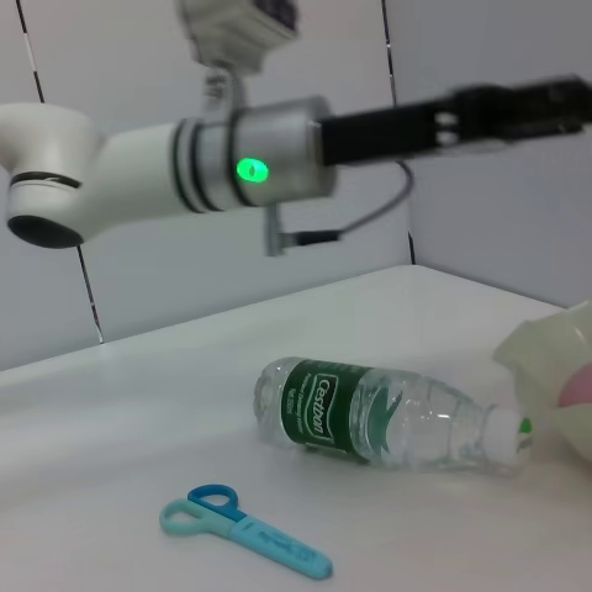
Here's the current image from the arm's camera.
Moving from the bottle seen at (390, 418) to the scissors seen at (223, 521), does the horizontal pixel coordinate increase?
no
In this photo, which edge of the bottle seen at (390, 418) faces toward the scissors seen at (223, 521): left or right?
left
Taking image rows numbered from the top, is the row of the scissors seen at (223, 521) minus the row of the bottle seen at (390, 418) positive or negative?
positive
